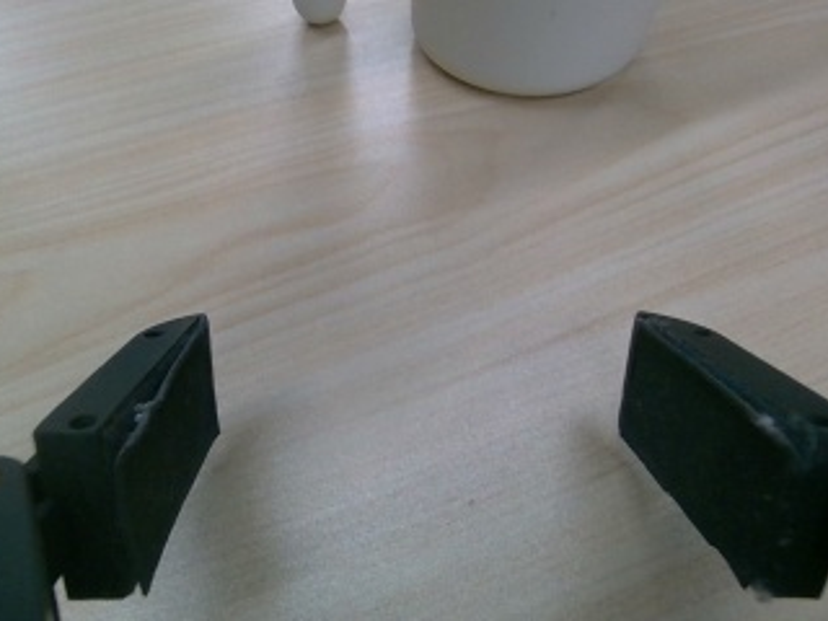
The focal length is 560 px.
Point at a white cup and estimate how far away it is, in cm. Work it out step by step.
Pixel: (518, 45)
Endpoints: (423, 47), (640, 47)
Size in pixels = 640 - 423 = 217 px
True size ≈ 6.0 cm
Distance from the camera = focal length * true size / size in pixels = 560 * 6.0 / 217 = 15.5 cm
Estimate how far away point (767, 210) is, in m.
0.137
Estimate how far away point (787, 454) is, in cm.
6.2
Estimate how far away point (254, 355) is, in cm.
12.1
